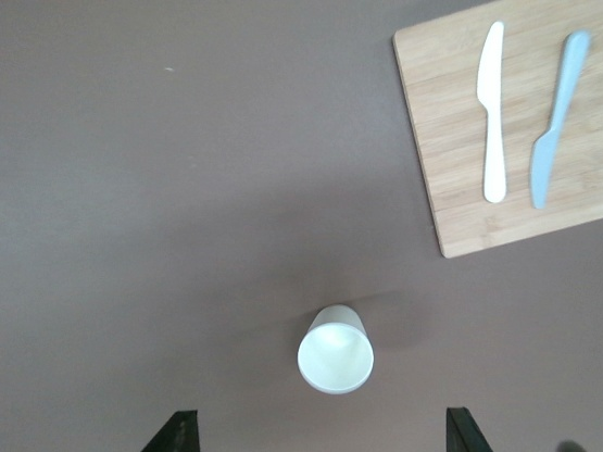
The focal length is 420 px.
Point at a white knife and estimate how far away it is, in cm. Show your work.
Location: (491, 59)
Edges: (490, 27), (492, 202)
Size in the image = √((492 - 490)² + (202 - 27)²) = 175 px
Real size ≈ 17.2 cm
Distance = focal length × real size / size in the image = 420 × 17.2 / 175 = 41.3 cm
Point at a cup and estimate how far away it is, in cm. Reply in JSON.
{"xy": [334, 355], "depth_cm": 48.3}
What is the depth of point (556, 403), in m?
0.528
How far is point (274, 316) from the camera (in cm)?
49.8
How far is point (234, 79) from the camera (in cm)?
43.2
